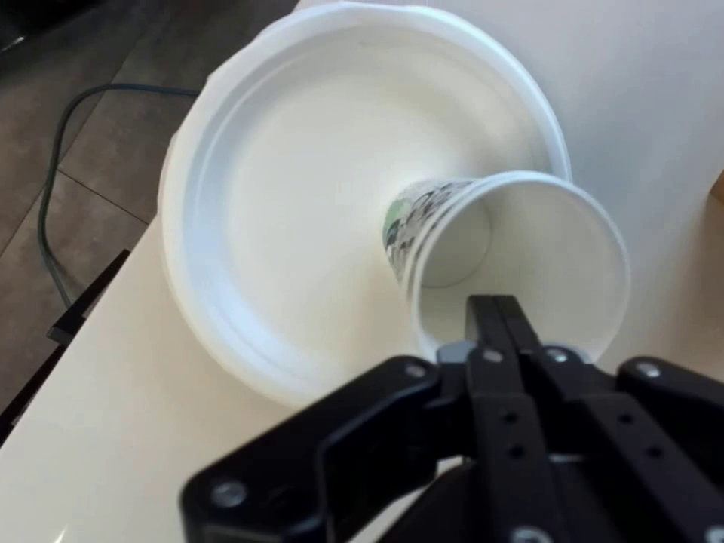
Work out how far the white plate at (303, 212) is from the camera's viewpoint.
Depth: 12.0 in.
What distance separates pixel (296, 69) from the camera?
Approximately 10.8 in.
In terms of depth, which comes first from the camera: pixel (667, 318) or pixel (101, 267)?
Pixel (667, 318).
